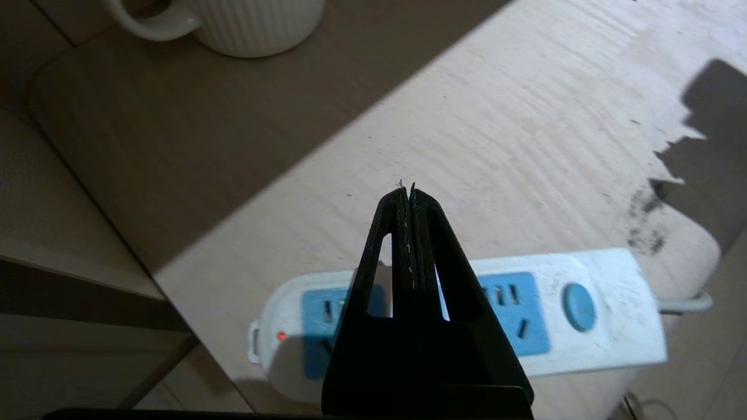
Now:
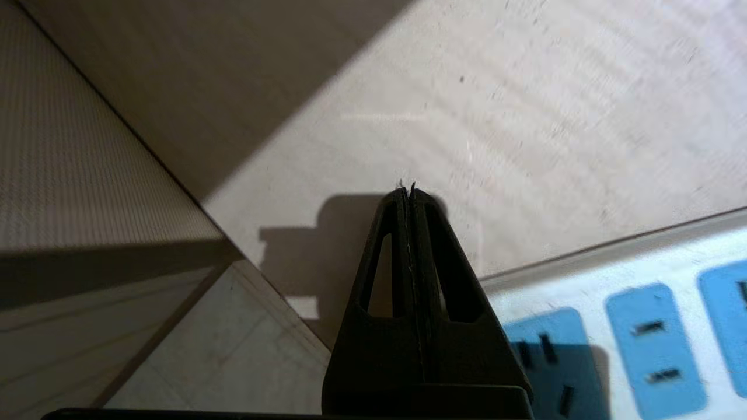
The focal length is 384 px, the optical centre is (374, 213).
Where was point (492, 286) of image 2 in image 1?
hidden
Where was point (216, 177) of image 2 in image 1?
[168, 254]
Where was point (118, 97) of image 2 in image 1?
[102, 193]
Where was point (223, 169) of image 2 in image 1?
[175, 248]
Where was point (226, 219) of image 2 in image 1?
[171, 286]
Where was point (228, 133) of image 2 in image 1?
[183, 223]
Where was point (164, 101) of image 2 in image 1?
[137, 198]
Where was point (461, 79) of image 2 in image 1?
[355, 194]
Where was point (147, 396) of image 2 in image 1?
out of view
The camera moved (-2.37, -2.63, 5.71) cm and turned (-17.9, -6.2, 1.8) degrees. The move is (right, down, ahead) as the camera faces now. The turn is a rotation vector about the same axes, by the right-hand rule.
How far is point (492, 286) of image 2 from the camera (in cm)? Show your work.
Same point in image 1: hidden, so can't triangulate
Depth by eye ≈ 14.5 cm
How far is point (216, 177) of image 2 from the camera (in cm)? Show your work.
Same point in image 1: (168, 254)
Lens distortion: small
Without the rotation = (168, 254) rotated by (17.9, 6.2, -1.8) degrees = (216, 139)
Shift in y = 139 - 177 = -38 px
Pixels from centre = 139 - 213 = -74 px
Depth = (focal length × move down - pixels from centre × move ahead) / shift = (384 × (-2.63) - (-74) × 5.71) / (-38) = (-1009.92 - (-422.54)) / (-38) = -587.38 / (-38) = 15.5 cm
